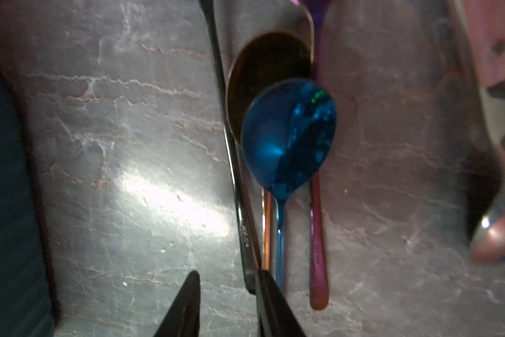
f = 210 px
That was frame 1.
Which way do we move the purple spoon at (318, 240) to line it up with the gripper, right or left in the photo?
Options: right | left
left
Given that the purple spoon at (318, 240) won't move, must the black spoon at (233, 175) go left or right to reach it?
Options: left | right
right
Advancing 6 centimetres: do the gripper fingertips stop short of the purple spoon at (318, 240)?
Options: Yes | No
No
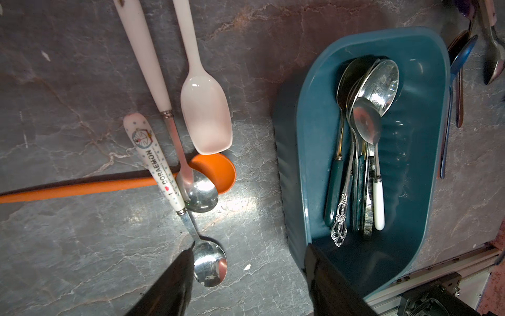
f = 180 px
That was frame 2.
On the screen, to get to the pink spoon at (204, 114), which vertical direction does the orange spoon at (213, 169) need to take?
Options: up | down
up
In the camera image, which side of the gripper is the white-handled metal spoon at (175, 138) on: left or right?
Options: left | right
left
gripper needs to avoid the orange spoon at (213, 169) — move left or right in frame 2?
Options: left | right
right
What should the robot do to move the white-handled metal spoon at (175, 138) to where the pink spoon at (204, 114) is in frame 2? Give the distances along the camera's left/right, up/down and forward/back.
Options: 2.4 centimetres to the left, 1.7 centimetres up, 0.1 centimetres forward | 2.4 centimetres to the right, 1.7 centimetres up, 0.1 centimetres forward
2.4 centimetres to the right, 1.7 centimetres up, 0.1 centimetres forward
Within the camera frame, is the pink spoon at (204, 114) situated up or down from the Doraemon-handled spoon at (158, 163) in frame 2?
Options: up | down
up
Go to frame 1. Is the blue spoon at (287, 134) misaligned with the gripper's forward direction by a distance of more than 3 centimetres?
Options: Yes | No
Yes
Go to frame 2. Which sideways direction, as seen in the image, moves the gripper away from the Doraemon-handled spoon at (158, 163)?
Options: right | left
right
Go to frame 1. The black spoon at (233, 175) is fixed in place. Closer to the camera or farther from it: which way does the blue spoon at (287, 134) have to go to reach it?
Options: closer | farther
farther
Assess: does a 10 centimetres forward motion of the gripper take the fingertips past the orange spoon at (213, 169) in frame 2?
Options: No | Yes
Yes
